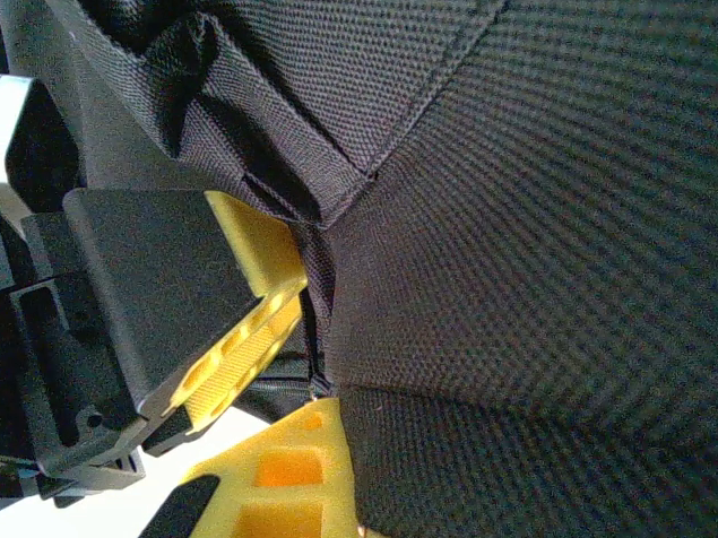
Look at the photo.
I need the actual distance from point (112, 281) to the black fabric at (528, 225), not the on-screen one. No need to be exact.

9 centimetres.

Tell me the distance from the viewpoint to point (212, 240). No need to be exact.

11 centimetres.

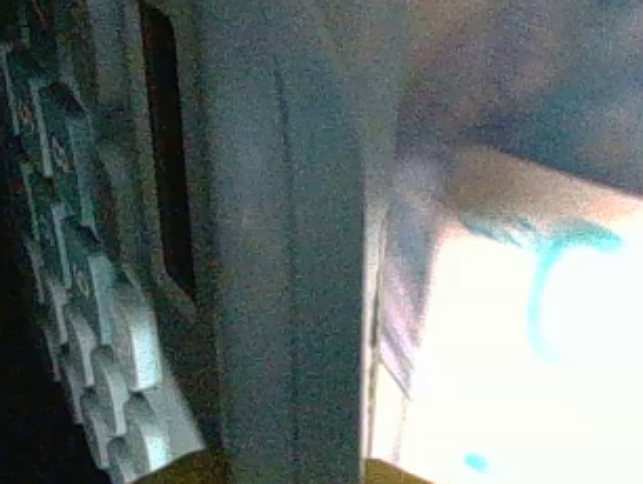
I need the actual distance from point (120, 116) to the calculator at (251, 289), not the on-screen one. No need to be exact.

4 centimetres.

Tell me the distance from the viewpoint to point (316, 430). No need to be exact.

6 centimetres.

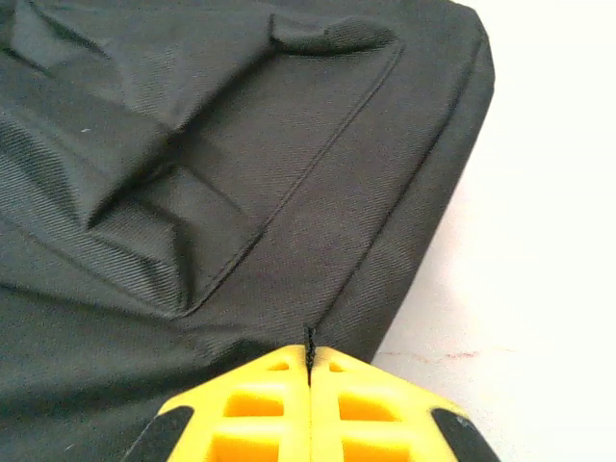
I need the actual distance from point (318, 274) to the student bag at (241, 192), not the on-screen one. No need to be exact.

5 centimetres.

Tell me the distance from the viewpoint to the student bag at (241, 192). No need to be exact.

16 centimetres.

